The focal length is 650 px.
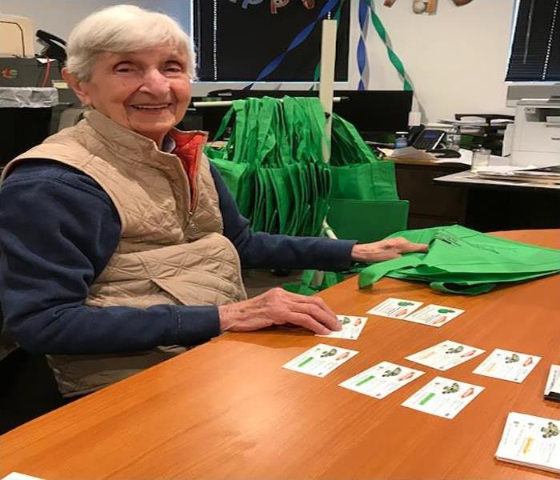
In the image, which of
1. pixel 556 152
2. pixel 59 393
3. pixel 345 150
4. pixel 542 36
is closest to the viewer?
pixel 59 393

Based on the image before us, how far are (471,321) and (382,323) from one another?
16 cm

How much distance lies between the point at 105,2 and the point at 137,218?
189 inches

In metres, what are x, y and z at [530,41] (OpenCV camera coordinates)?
(1.70, -1.35, 4.41)

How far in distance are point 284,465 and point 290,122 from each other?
56.8 inches

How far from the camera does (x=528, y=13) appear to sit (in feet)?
14.4

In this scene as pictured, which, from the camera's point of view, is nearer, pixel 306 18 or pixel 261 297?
pixel 261 297

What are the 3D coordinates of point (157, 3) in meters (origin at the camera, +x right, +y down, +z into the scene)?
(-1.05, -2.02, 5.57)

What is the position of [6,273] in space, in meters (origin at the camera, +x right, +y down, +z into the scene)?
(-0.47, 0.06, 1.11)

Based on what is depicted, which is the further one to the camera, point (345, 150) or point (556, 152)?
point (556, 152)

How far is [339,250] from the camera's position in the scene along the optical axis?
5.19 ft

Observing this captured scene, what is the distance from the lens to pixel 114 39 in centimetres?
128

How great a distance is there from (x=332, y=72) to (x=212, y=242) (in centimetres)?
98

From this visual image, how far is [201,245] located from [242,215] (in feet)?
1.16

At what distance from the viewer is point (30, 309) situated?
43.1 inches

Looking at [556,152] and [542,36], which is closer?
[556,152]

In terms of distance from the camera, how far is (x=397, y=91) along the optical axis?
438cm

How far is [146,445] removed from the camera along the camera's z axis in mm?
751

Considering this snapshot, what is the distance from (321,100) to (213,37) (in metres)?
3.74

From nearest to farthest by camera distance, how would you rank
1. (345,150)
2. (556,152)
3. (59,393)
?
(59,393)
(345,150)
(556,152)

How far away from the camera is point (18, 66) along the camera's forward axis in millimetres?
3072

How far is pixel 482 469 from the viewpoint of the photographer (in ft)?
2.34

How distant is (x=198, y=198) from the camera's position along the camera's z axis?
144cm
